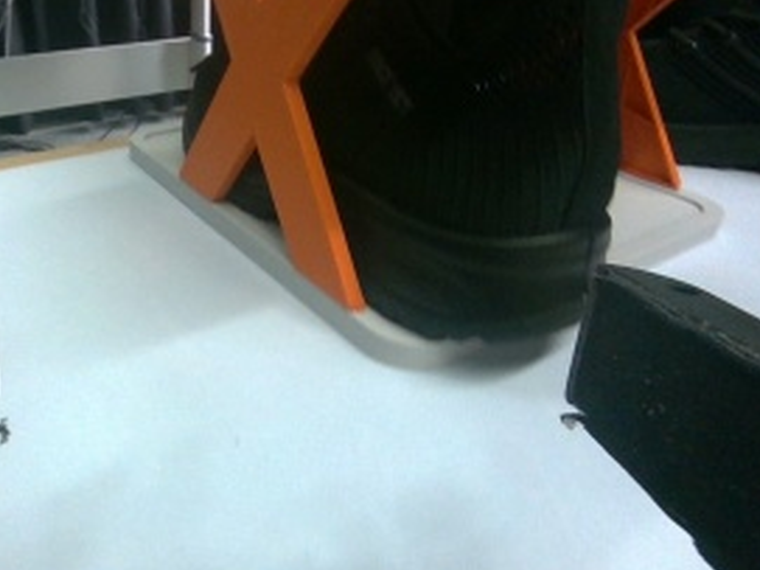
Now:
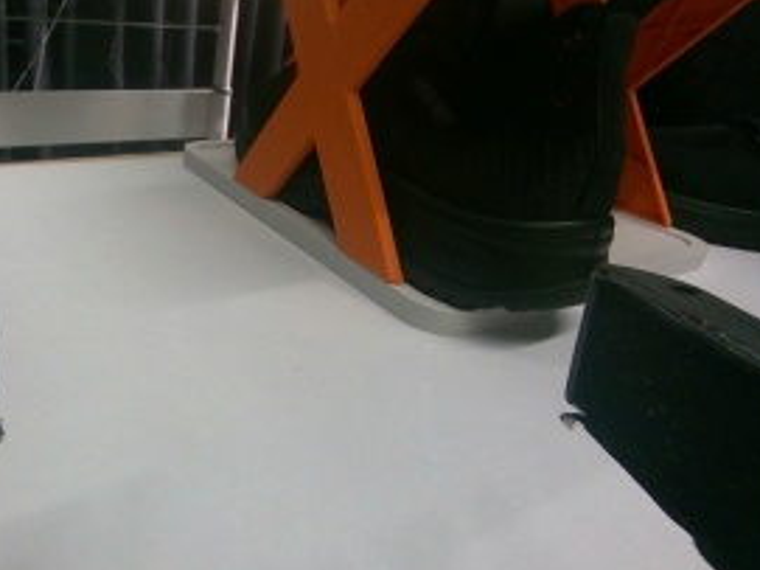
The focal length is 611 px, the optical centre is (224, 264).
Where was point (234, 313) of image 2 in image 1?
[168, 364]
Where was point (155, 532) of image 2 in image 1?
out of view
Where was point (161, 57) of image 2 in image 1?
[136, 7]
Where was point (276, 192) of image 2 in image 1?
[224, 194]
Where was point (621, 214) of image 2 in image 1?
[623, 177]
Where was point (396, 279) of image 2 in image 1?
[357, 305]
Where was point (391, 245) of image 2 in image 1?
[348, 265]
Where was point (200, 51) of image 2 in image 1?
out of view
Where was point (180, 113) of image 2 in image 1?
[160, 66]
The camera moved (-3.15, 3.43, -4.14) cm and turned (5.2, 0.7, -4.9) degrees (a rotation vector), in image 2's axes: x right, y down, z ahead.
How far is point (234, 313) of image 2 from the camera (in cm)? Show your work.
Same point in image 1: (168, 364)
Lens distortion: small
Without the rotation = (168, 364) rotated by (-5.2, -0.7, 4.9) degrees = (148, 416)
Shift in y = 416 − 313 = 103 px
Pixels from centre = 416 − 264 = 152 px
Depth = (focal length × move down − pixels from centre × move ahead) / shift = (611 × 3.43 − 152 × (-4.14)) / 103 = (2095.73 − (-629.28)) / 103 = 2725.01 / 103 = 26.5 cm
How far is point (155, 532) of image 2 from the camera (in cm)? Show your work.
Same point in image 1: out of view, so can't triangulate
Depth by eye ≈ 15.8 cm
